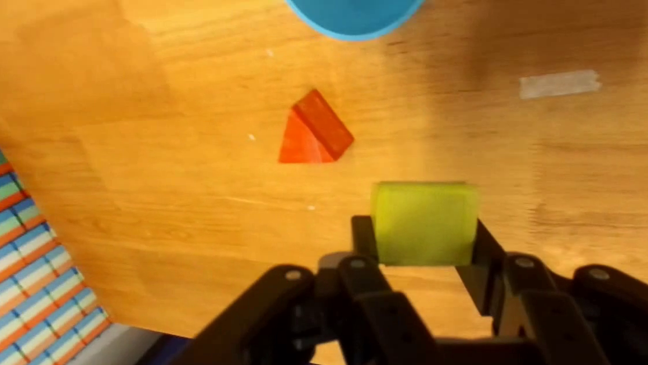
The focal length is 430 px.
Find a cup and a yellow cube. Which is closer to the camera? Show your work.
Cup: pixel (356, 18), depth ≈ 22.7 cm
Yellow cube: pixel (424, 223), depth ≈ 14.8 cm
Compare the depths: 14.8 < 22.7
Closer: yellow cube
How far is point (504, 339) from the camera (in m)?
0.097
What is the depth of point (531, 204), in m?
0.301
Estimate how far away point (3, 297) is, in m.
0.551
